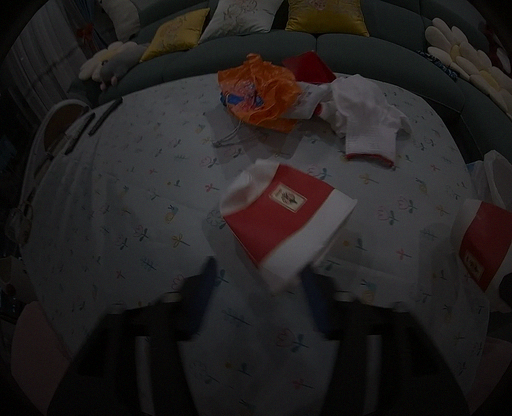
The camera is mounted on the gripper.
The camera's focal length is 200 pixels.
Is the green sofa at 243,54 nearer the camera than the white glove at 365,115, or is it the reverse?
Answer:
the white glove
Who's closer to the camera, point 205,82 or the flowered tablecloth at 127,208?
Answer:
the flowered tablecloth at 127,208
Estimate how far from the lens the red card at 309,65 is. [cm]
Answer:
22.2 cm
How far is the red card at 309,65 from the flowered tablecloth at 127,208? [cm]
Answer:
31.1 cm
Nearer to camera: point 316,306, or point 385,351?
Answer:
point 385,351
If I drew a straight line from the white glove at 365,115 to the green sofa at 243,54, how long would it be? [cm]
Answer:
69.4 cm
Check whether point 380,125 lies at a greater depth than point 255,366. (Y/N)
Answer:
Y
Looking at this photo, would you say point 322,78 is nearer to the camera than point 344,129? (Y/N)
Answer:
N
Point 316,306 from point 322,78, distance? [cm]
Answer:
27.7 cm
